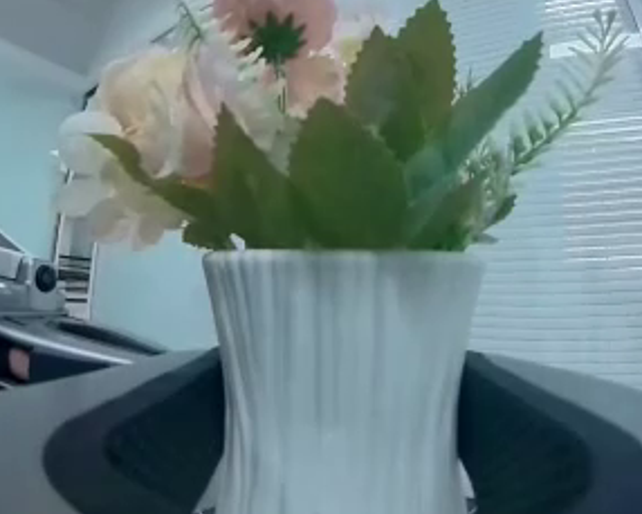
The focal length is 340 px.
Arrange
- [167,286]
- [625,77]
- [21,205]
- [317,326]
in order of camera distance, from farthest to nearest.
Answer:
1. [21,205]
2. [167,286]
3. [625,77]
4. [317,326]

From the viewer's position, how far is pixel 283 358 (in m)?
0.073

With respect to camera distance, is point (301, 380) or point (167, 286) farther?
point (167, 286)

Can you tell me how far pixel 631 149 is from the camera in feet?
1.590

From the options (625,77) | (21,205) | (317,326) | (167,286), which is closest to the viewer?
(317,326)

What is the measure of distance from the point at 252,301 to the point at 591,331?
28.04 inches

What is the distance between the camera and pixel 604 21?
0.481 metres

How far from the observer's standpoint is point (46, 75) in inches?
73.38

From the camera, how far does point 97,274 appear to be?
1526 mm

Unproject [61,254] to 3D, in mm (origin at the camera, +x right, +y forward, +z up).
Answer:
(-1677, 1935, -48)

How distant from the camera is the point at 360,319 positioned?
0.225ft

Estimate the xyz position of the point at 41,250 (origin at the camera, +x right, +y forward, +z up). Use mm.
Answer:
(-1850, 1926, -31)

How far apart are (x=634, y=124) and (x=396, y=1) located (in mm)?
689

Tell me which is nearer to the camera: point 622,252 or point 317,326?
point 317,326

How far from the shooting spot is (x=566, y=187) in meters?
0.563

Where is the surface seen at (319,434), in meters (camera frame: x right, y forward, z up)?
(0.000, 0.073, -0.039)

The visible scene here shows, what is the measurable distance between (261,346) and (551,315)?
68.9 cm

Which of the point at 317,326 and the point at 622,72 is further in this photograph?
the point at 622,72

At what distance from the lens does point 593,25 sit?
0.499 metres

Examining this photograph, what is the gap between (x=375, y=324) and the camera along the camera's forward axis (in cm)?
6.9

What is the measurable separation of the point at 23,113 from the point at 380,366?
9.483ft

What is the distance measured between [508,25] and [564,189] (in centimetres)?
41.6

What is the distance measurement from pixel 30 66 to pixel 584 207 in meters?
3.173
